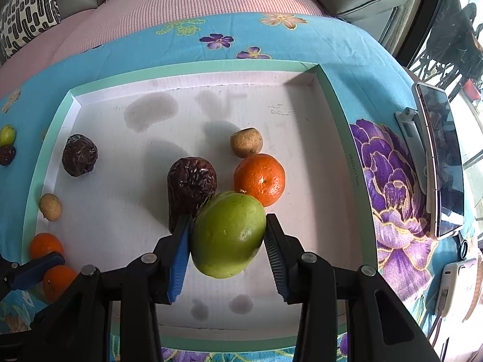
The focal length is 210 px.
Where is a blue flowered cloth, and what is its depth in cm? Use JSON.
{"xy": [371, 86], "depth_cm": 20.1}
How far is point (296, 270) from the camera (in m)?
0.07
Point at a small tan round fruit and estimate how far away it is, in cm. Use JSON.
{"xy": [246, 142], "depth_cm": 15.0}
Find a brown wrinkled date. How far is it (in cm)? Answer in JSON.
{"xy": [80, 154], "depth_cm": 14.4}
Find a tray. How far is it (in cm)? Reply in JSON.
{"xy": [145, 119], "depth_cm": 19.0}
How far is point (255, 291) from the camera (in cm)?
12.5
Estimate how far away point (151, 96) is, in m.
0.20
